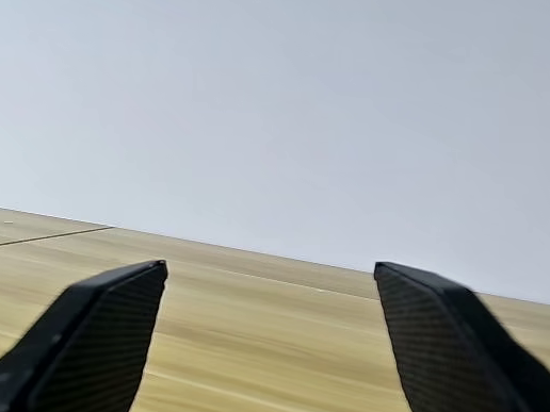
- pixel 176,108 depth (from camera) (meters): 0.662
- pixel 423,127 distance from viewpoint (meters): 0.591
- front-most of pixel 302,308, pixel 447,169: pixel 302,308
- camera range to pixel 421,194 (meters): 0.605
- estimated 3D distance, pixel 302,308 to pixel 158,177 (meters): 0.431
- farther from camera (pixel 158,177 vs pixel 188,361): pixel 158,177
